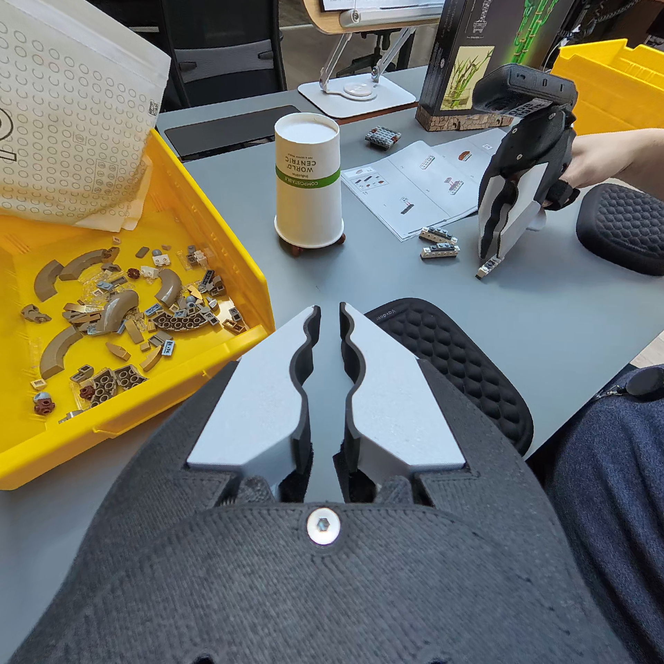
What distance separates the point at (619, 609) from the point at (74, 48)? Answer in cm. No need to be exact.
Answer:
about 61 centimetres
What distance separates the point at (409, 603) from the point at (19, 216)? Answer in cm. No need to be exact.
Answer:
about 42 centimetres
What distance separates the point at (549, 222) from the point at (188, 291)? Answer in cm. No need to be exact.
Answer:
about 51 centimetres
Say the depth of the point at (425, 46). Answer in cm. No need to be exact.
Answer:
about 287 centimetres
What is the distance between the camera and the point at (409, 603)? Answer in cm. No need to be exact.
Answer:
about 4 centimetres
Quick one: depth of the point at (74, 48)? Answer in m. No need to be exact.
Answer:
about 0.22 metres
